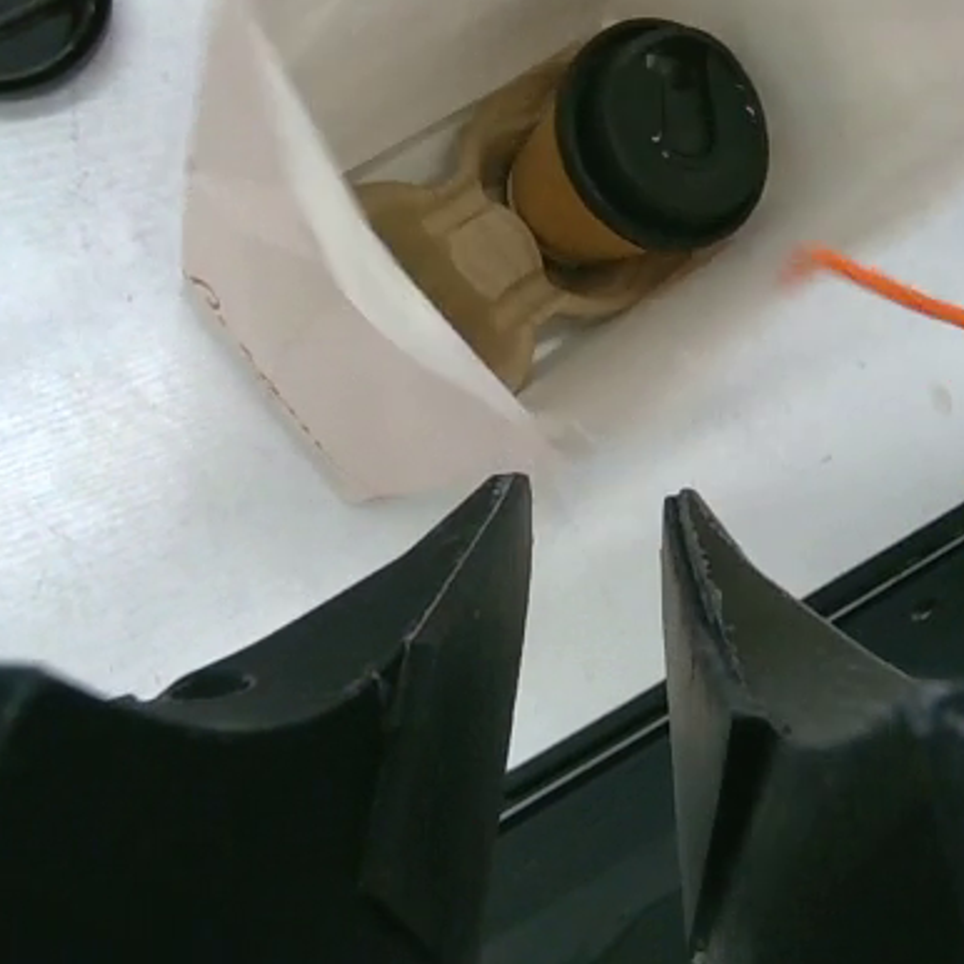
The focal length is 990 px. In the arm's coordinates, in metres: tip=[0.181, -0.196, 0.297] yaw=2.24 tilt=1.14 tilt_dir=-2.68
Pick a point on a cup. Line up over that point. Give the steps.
Cup: pixel (645, 156)
Going straight down, the gripper lands at: (328, 561)
Gap right in the image ≈ 0.081 m
Gap up in the image ≈ 0.141 m
Image right, in the arm's axes = (cos(yaw), sin(yaw)) = (cos(2.24), sin(2.24)) = (-0.620, 0.784)
Image up, in the arm's axes = (-sin(yaw), cos(yaw)) = (-0.784, -0.620)
Move = gap right * image right + gap up * image up = 0.081 * (-0.620, 0.784) + 0.141 * (-0.784, -0.620) = (-0.161, -0.024) m
Goal = tip + move = (0.181, -0.196) + (-0.161, -0.024) = (0.020, -0.220) m
Length of the move = sqrt((-0.161)^2 + (-0.024)^2) = 0.163 m
Lined up already (within 0.02 m)? 0.163 >= 0.02, so no
